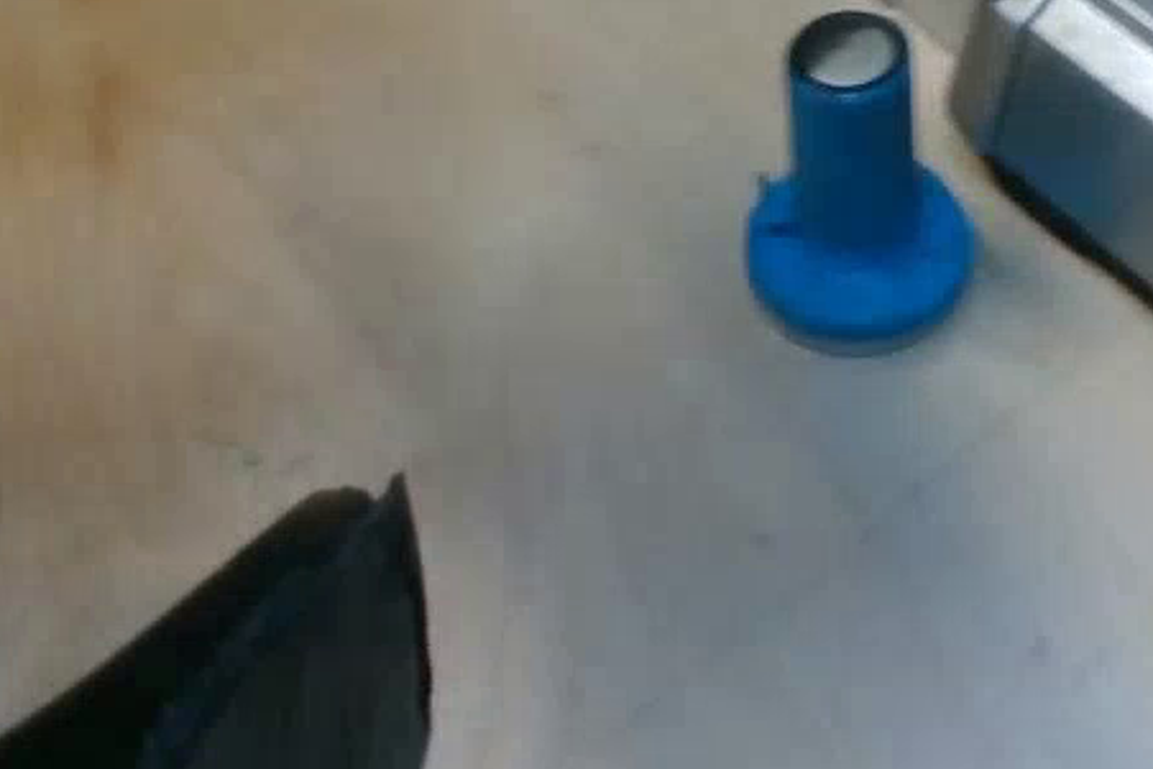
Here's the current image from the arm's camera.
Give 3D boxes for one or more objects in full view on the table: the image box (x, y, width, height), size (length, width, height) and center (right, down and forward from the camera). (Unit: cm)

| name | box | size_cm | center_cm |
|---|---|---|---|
| blue plastic tamper | [747, 10, 227, 343] | [4.8, 3.5, 6.9] | [5.9, -3.8, 31.8] |

